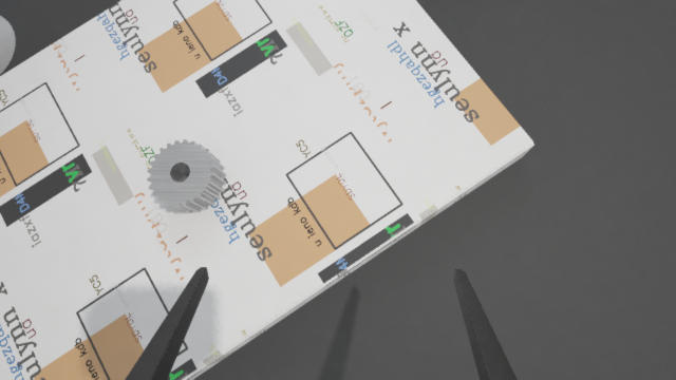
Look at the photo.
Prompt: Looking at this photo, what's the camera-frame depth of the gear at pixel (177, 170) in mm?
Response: approx. 192 mm

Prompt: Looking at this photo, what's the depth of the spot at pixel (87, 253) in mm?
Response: approx. 198 mm

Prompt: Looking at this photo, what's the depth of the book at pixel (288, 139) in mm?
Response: approx. 201 mm

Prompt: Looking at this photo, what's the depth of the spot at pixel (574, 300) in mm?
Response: approx. 193 mm

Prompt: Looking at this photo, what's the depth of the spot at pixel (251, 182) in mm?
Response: approx. 199 mm

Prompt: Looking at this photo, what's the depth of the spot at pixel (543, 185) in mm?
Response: approx. 205 mm

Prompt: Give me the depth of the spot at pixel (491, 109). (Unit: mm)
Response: approx. 196 mm

